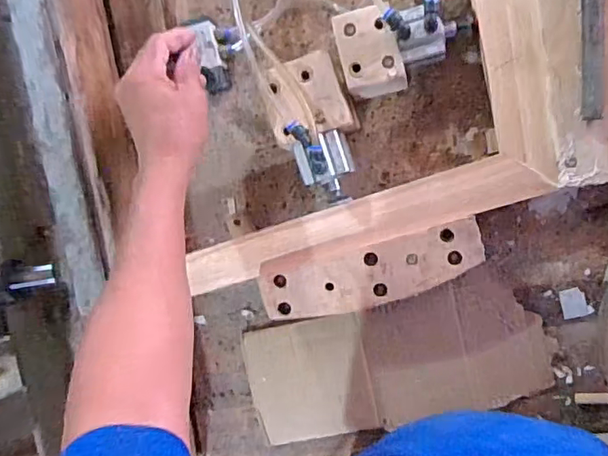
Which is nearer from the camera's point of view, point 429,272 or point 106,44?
point 429,272

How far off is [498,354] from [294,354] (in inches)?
9.85

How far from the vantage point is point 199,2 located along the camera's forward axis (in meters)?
0.658

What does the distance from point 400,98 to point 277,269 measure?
0.791 feet

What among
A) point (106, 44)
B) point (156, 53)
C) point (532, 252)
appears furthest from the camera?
point (106, 44)

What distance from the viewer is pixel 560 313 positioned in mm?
592

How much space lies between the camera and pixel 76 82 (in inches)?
24.00

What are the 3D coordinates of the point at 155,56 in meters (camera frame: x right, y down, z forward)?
(-0.134, -0.159, 0.535)

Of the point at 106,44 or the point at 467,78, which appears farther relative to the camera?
the point at 106,44

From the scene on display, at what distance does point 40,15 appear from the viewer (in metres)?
0.606

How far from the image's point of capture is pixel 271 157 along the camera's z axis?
0.660 metres

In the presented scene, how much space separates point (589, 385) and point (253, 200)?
1.505 feet

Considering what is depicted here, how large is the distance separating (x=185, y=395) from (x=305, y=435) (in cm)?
27.6

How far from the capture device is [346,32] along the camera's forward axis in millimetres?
555

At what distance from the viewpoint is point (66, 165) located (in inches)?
23.88

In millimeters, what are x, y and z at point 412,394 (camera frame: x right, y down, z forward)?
(136, 206, 636)

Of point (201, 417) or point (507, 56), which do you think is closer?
point (507, 56)

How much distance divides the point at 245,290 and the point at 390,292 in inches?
7.59

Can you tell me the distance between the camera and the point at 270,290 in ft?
1.983

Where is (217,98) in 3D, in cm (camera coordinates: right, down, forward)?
(-9.6, -15.0, 65.2)

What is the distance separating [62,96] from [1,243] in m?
0.215

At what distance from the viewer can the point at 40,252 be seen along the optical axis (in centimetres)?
74.7

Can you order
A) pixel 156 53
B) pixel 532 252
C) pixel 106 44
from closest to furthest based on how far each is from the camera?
pixel 156 53 → pixel 532 252 → pixel 106 44
